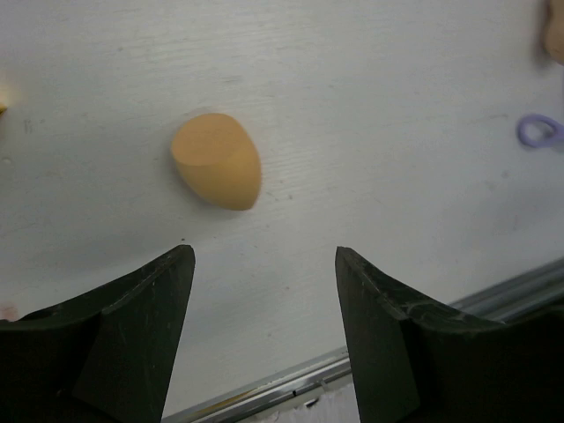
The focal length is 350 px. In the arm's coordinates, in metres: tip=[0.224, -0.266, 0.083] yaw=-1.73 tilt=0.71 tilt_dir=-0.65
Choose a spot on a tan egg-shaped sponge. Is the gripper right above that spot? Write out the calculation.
Tan egg-shaped sponge: pixel (214, 152)
Where the gripper would land: (225, 214)
Gap right in the image ~ -0.012 m
Gap up in the image ~ 0.042 m
Image right, in the arm's axes = (cos(yaw), sin(yaw)) = (cos(-1.73), sin(-1.73)) = (-0.159, -0.987)
Image up, in the arm's axes = (-sin(yaw), cos(yaw)) = (0.987, -0.159)
Move = gap right * image right + gap up * image up = -0.012 * (-0.159, -0.987) + 0.042 * (0.987, -0.159) = (0.043, 0.005) m
Target = tip + move = (0.224, -0.266) + (0.043, 0.005) = (0.267, -0.261) m
Length of the move = sqrt(0.043**2 + 0.005**2) = 0.043 m
Lined up (within 0.02 m)? 0.043 >= 0.02, so no
